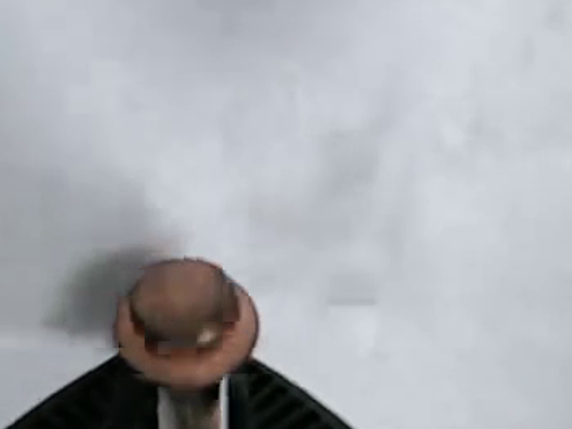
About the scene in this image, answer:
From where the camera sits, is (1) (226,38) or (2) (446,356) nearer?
(1) (226,38)

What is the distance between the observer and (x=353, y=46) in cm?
10.4

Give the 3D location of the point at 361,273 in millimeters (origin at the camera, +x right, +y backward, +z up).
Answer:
(13, -131, -11)

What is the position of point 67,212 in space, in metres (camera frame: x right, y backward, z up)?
(-0.034, -0.113, 0.001)

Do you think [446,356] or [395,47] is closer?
[395,47]

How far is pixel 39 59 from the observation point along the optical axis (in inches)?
3.83

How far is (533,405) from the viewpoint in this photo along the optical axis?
16.3 cm

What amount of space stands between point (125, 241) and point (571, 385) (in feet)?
0.33

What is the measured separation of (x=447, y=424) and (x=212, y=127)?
92mm

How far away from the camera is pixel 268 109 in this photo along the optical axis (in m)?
0.11

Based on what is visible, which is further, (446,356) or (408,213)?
(446,356)

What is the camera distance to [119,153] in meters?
0.11

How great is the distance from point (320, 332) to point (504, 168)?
43mm

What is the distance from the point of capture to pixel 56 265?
0.390 feet

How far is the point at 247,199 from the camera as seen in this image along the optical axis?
117mm

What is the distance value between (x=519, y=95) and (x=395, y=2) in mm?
25

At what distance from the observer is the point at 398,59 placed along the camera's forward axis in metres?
0.11
